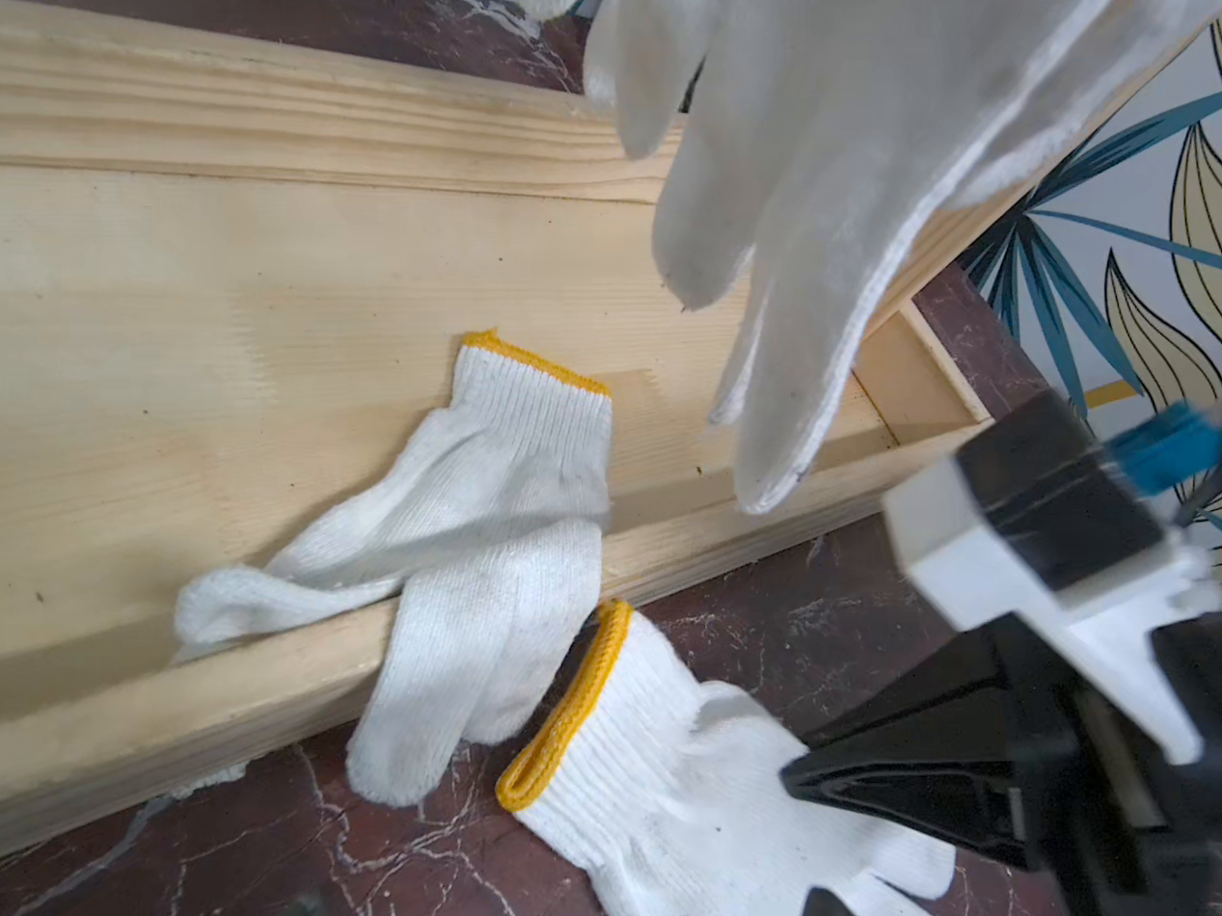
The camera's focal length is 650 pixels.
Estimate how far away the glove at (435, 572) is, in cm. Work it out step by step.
Real size ≈ 9.1 cm
Edges: (364, 491), (542, 692)
Size in pixels = √((542 - 364)² + (692 - 491)²) = 268 px
Depth = focal length × real size / size in pixels = 650 × 9.1 / 268 = 22.1 cm
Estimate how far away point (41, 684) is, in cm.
17.5
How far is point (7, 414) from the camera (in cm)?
20.1
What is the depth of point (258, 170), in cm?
26.9
